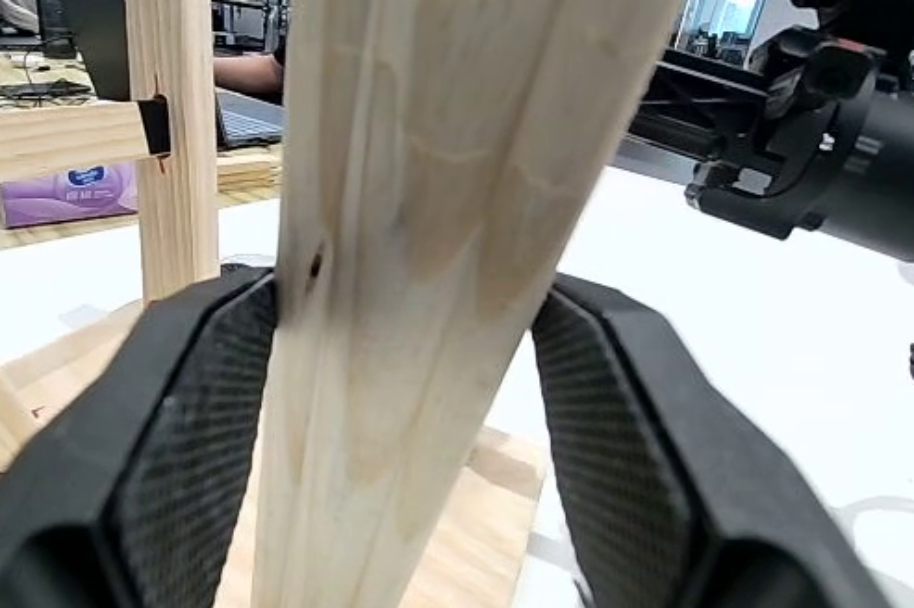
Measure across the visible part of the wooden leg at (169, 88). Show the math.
Real size ≈ 3.3 cm
Edges: (133, 91), (212, 86)
Apparent size = √((212 − 133)² + (91 − 86)²) = 79 px
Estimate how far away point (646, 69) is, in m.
0.07
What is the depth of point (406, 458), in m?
0.11
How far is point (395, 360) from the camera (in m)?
0.09
